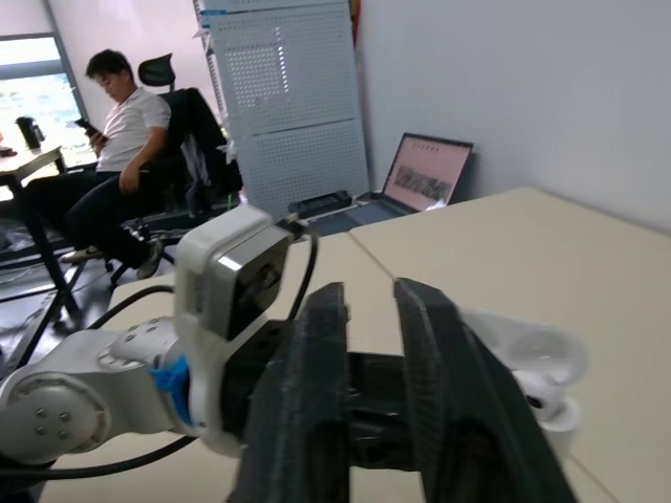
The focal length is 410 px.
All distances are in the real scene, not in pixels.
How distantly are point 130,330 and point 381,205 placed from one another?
1.031 meters

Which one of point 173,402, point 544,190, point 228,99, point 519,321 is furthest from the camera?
point 228,99

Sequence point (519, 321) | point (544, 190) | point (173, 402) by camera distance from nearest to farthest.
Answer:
point (519, 321) < point (173, 402) < point (544, 190)

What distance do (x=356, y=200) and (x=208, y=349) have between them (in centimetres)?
116.1

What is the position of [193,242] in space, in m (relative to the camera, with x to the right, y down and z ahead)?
(-0.055, -0.004, 0.157)

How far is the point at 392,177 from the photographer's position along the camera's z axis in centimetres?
120.6

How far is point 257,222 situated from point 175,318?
5.2 cm

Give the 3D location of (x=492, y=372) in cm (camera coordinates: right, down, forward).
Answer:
(2.6, 2.0, 6.8)

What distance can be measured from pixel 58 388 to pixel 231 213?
0.144m

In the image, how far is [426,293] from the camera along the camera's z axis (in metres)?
0.089

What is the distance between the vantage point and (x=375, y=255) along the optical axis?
0.649m

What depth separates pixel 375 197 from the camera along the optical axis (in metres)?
1.286

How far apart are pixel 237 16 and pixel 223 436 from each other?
1.356 meters

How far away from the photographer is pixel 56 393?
21.6 centimetres

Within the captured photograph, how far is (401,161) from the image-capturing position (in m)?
1.181

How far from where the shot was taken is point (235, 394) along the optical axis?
179 millimetres

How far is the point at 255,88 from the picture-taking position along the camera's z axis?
134.5cm

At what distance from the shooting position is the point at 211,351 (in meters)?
0.177

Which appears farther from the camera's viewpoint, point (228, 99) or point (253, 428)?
point (228, 99)

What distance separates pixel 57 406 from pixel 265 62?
1.309m

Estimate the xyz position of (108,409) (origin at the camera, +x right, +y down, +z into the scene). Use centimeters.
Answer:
(-12.5, 8.6, 22.2)

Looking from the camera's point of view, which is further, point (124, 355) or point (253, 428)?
point (124, 355)

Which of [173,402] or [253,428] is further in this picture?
[173,402]
